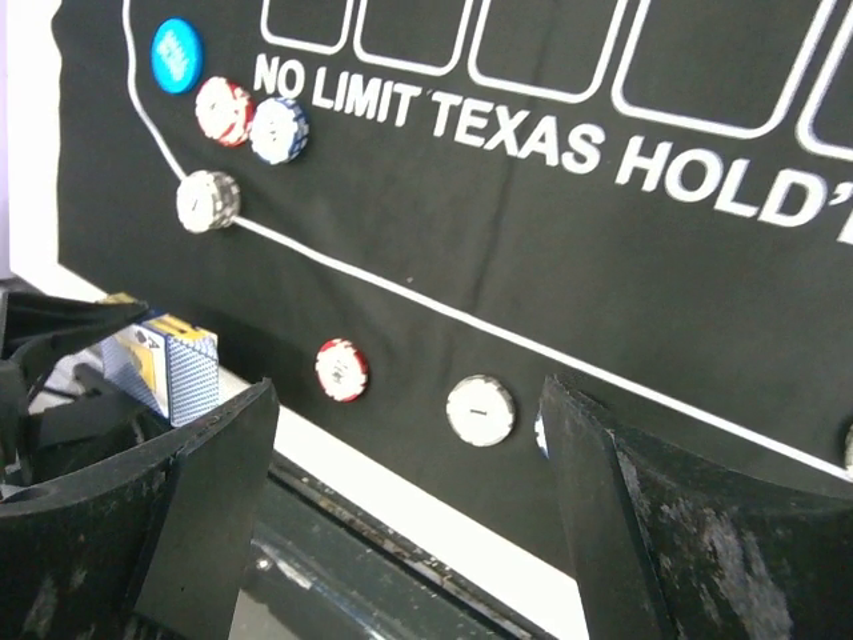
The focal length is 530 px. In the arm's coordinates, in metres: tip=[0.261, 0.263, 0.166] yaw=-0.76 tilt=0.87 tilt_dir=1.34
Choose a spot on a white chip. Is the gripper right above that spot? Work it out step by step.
White chip: at (481, 412)
Where the gripper would land: (566, 320)
Offset right in the picture ≈ -0.045 m
Offset up in the picture ≈ -0.055 m
Picture right, in the arm's axes = (cos(yaw), sin(yaw)) = (cos(-0.76), sin(-0.76)) = (0.725, -0.689)
Picture up, in the arm's axes = (-sin(yaw), cos(yaw)) = (0.689, 0.725)
Move = offset right × picture right + offset up × picture up = -0.045 × (0.725, -0.689) + (-0.055) × (0.689, 0.725) = (-0.071, -0.009) m
Target = tip + move = (0.261, 0.263) + (-0.071, -0.009) = (0.190, 0.254) m
Length of the move = √((-0.071)² + (-0.009)²) = 0.072 m
Lined up (within 0.02 m)? 0.072 ≥ 0.02, so no
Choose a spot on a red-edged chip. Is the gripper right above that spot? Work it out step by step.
Red-edged chip: at (341, 366)
Where the gripper would land: (566, 320)
Offset right in the picture ≈ -0.148 m
Offset up in the picture ≈ -0.039 m
Picture right, in the arm's axes = (cos(yaw), sin(yaw)) = (cos(-0.76), sin(-0.76)) = (0.725, -0.689)
Picture up, in the arm's axes = (-sin(yaw), cos(yaw)) = (0.689, 0.725)
Move = offset right × picture right + offset up × picture up = -0.148 × (0.725, -0.689) + (-0.039) × (0.689, 0.725) = (-0.134, 0.074) m
Target = tip + move = (0.261, 0.263) + (-0.134, 0.074) = (0.127, 0.337) m
Length of the move = √((-0.134)² + 0.074²) = 0.153 m
Lined up (within 0.02 m)? 0.153 ≥ 0.02, so no
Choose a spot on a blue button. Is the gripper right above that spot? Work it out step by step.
Blue button: at (176, 47)
Where the gripper would land: (566, 320)
Offset right in the picture ≈ -0.286 m
Offset up in the picture ≈ 0.186 m
Picture right, in the arm's axes = (cos(yaw), sin(yaw)) = (cos(-0.76), sin(-0.76)) = (0.725, -0.689)
Picture up, in the arm's axes = (-sin(yaw), cos(yaw)) = (0.689, 0.725)
Move = offset right × picture right + offset up × picture up = -0.286 × (0.725, -0.689) + 0.186 × (0.689, 0.725) = (-0.079, 0.332) m
Target = tip + move = (0.261, 0.263) + (-0.079, 0.332) = (0.182, 0.595) m
Length of the move = √((-0.079)² + 0.332²) = 0.341 m
Lined up (within 0.02 m)? 0.341 ≥ 0.02, so no
